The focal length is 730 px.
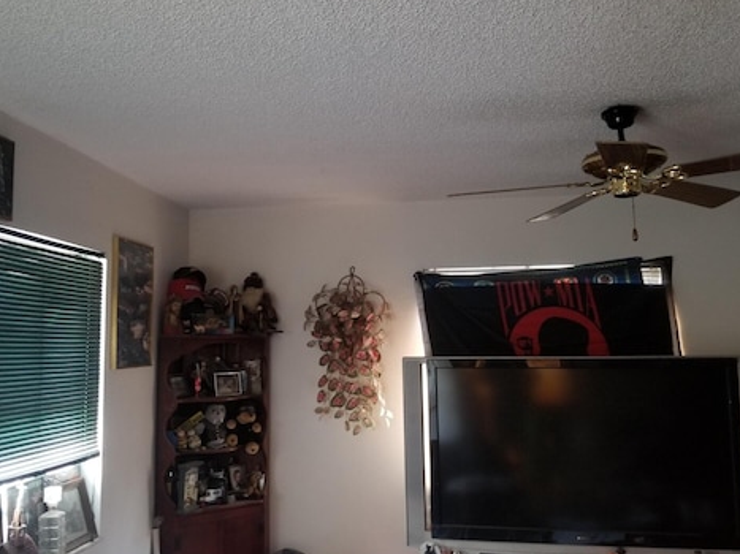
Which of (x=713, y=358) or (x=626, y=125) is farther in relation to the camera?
(x=713, y=358)

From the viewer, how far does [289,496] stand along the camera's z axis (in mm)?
4006

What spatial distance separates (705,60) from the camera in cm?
205

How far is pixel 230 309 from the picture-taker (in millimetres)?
3945

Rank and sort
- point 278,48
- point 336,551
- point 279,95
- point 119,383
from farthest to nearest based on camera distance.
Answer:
point 336,551 > point 119,383 > point 279,95 > point 278,48

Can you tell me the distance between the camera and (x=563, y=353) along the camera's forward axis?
12.1ft

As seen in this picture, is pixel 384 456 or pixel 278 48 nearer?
pixel 278 48

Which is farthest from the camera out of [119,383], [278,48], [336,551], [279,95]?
[336,551]

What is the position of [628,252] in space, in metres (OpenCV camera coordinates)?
(1.34, -0.13, 3.85)

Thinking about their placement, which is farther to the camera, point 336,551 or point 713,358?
point 336,551

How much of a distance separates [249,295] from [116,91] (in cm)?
194

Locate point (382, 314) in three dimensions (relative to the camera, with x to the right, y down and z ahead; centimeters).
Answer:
(7, 20, 398)

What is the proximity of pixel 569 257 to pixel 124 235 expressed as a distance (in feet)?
7.43

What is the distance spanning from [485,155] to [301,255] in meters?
1.42

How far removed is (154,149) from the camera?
2.84m

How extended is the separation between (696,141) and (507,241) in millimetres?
1228

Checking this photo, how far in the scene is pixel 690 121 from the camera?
260 centimetres

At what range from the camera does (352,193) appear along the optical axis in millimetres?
3764

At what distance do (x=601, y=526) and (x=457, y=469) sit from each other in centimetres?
66

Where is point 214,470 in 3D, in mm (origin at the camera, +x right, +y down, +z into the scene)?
(-824, 1025, 3851)

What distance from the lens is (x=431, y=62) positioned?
2013mm

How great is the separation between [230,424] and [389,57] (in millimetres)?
2471

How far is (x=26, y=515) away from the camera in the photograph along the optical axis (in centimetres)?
254
